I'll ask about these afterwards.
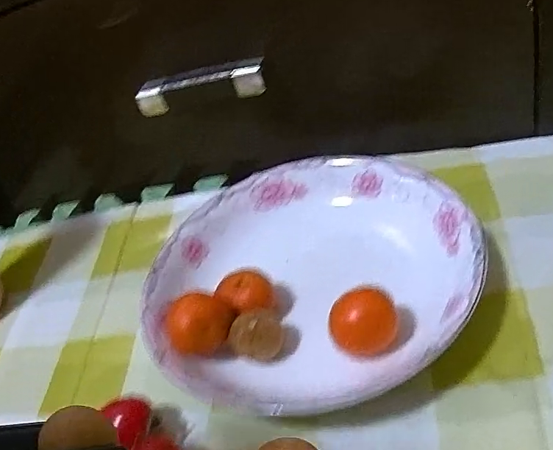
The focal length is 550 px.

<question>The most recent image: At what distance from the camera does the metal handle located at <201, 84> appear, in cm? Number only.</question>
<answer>35.3</answer>
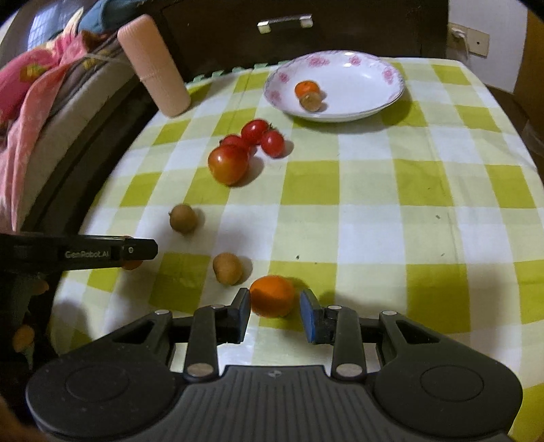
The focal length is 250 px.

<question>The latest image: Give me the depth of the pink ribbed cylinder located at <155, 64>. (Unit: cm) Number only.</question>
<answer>27.2</answer>
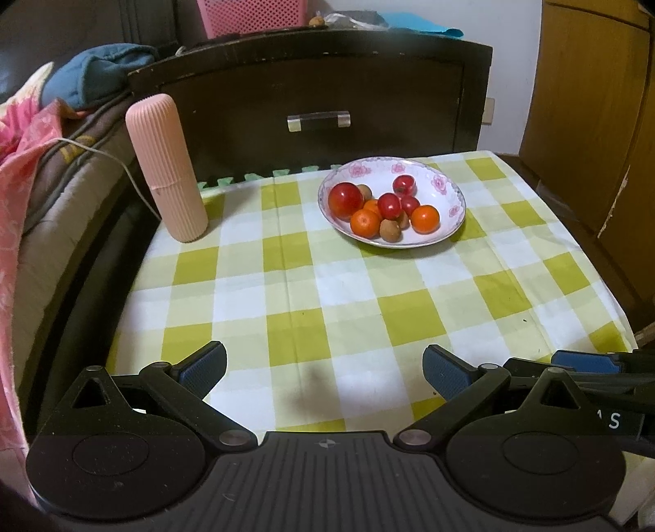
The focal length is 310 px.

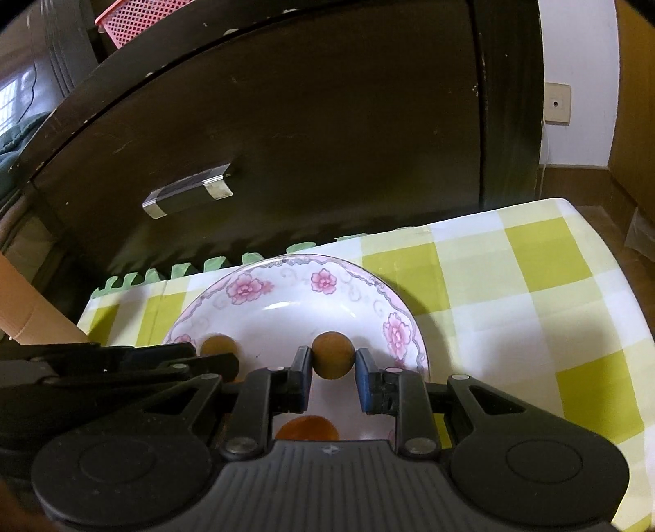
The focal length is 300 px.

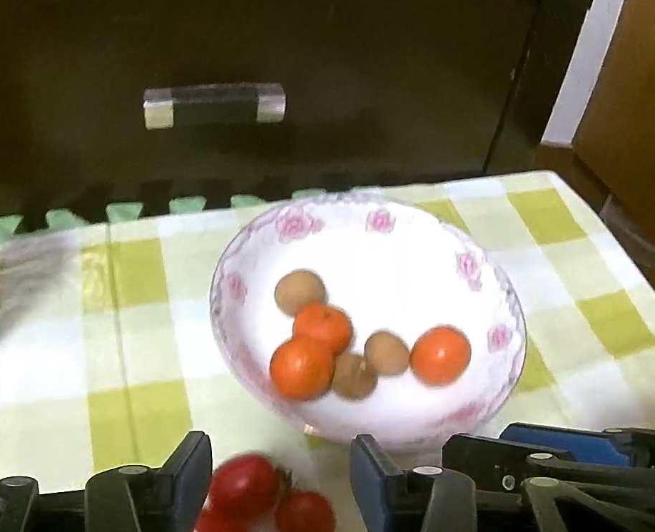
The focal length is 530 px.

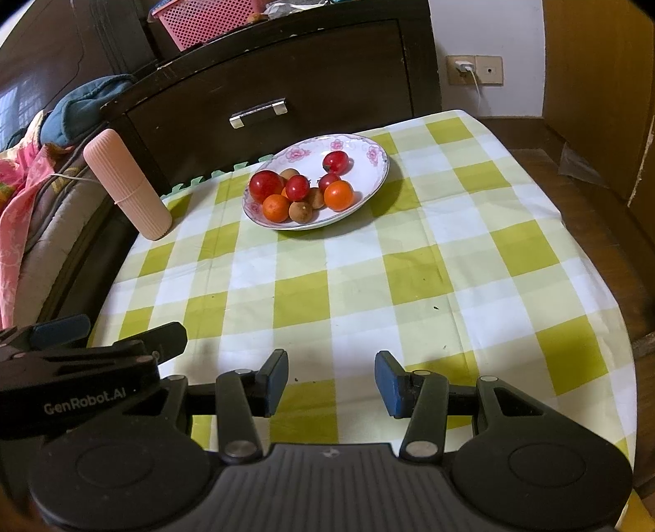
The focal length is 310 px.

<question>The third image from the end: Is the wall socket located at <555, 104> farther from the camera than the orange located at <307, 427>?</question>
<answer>Yes</answer>
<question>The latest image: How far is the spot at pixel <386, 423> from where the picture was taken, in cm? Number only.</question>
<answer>19.5</answer>
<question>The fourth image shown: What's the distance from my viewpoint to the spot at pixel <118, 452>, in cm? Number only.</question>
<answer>4.5</answer>
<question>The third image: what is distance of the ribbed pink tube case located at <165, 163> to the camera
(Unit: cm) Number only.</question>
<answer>27.1</answer>
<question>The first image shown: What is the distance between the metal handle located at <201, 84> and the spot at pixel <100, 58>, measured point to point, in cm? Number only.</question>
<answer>8.1</answer>
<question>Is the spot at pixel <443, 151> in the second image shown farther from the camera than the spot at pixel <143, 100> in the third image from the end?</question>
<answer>Yes</answer>
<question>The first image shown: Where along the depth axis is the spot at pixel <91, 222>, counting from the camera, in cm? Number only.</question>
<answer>41.6</answer>
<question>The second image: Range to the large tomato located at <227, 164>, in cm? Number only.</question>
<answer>23.2</answer>
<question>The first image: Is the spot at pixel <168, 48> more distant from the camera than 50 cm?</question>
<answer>No</answer>
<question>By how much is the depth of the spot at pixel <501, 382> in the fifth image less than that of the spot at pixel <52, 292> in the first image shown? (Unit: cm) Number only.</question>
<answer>9.5</answer>
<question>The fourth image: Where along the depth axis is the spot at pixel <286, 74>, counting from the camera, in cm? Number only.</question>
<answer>15.0</answer>
